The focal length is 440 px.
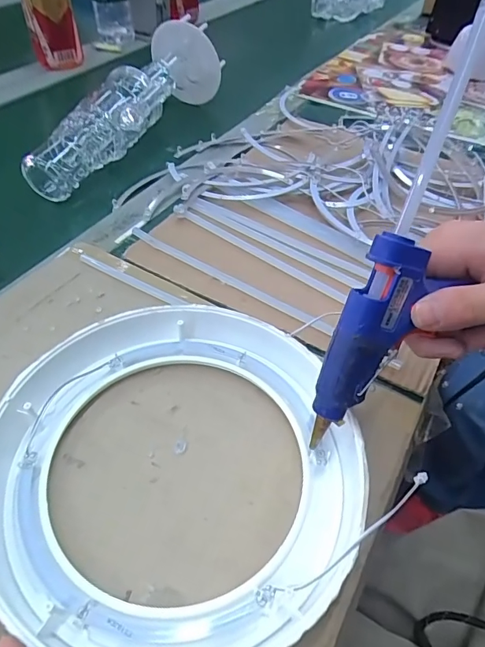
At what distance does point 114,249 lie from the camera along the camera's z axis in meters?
0.410

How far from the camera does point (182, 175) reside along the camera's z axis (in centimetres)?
48.8

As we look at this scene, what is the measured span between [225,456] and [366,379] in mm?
104

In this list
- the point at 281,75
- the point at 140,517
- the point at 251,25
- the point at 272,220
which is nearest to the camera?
the point at 140,517

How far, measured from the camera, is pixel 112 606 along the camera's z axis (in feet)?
0.709

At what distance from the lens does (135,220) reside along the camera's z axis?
44.7cm

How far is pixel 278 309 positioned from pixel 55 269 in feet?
0.652

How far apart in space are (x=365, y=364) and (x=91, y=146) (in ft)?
1.265

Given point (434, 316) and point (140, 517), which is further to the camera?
point (140, 517)

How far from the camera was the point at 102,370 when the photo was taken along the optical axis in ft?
1.005

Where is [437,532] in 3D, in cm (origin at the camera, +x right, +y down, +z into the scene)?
(15.4, 16.6, 34.7)

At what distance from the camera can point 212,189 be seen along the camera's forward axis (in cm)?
47.0

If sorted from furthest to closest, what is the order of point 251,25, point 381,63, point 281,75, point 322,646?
point 281,75, point 251,25, point 381,63, point 322,646

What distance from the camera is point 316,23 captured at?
100.1 cm

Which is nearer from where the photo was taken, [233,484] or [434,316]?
[434,316]

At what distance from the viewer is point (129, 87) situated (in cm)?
51.1

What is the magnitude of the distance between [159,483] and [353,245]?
0.887 feet

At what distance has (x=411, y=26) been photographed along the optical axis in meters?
0.962

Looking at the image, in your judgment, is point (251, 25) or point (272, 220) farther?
point (251, 25)

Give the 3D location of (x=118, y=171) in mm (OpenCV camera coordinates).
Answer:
(-154, -188, 545)

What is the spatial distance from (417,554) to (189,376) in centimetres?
23.0

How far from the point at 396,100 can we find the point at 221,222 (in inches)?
16.52

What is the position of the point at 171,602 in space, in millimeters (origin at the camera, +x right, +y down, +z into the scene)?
(-37, 145, 226)
